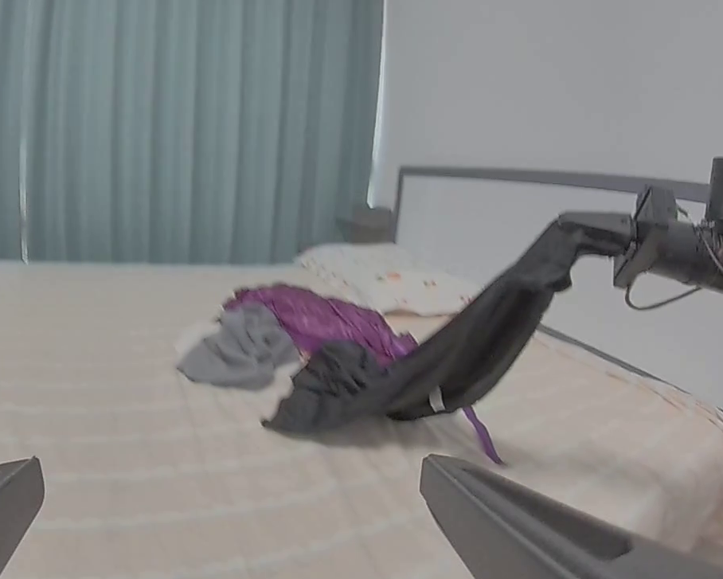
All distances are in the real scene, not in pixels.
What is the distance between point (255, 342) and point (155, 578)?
0.440 metres

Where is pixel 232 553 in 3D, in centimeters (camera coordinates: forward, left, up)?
(35.9, 11.2, -26.6)

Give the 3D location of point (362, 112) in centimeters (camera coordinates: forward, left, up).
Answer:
(202.5, -3.7, 88.8)

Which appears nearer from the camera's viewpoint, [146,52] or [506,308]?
[506,308]

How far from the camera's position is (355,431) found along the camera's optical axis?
62.1cm

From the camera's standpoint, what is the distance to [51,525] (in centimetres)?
31.0

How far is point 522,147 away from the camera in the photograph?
125.7cm

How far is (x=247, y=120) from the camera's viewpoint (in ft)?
5.750

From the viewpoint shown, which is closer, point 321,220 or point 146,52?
point 146,52

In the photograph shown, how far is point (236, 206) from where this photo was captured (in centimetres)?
183.7

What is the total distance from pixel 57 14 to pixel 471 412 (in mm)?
2065

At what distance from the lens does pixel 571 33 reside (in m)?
1.039

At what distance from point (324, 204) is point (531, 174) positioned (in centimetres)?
111.6

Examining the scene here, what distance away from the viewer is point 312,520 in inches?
16.93

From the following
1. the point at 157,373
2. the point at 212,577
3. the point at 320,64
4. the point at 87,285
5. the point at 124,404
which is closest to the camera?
the point at 212,577

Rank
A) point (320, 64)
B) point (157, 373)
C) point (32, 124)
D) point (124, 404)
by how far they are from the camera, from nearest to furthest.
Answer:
point (124, 404)
point (157, 373)
point (32, 124)
point (320, 64)

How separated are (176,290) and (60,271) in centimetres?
48.3

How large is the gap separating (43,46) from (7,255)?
0.969m

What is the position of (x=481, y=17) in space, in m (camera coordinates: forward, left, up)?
(1.350, -0.485, 0.953)

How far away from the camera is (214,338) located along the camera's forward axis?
0.692 metres

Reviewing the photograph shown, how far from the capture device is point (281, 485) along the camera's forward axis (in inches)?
18.68

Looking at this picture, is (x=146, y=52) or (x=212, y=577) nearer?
(x=212, y=577)

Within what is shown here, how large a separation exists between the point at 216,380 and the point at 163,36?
1.620 metres
